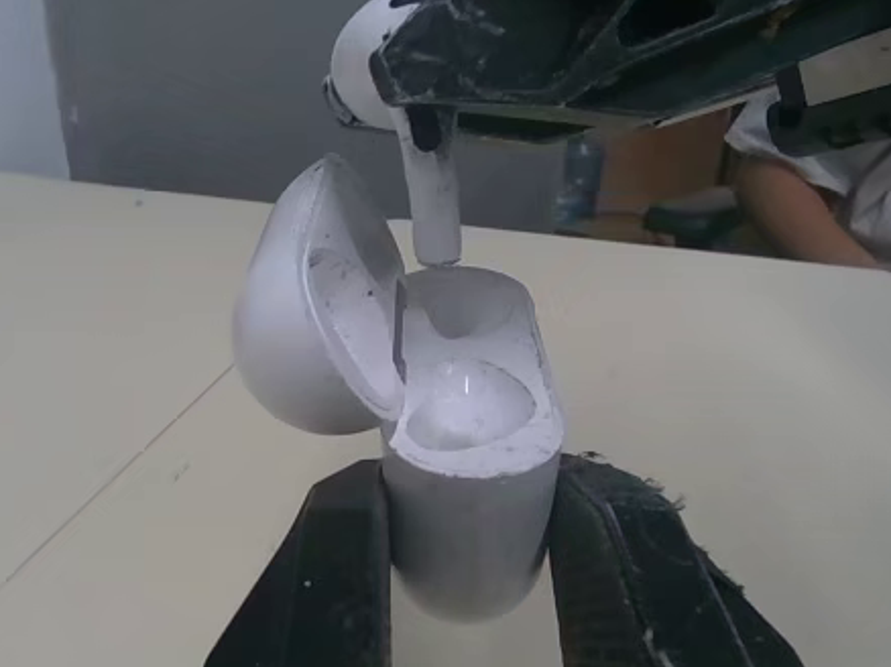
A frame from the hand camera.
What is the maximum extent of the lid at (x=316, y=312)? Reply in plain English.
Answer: Measured along its longest side, the lid at (x=316, y=312) is about 3.3 centimetres.
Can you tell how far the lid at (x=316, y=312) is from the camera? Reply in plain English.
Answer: The lid at (x=316, y=312) appears at a camera distance of 8.3 centimetres.
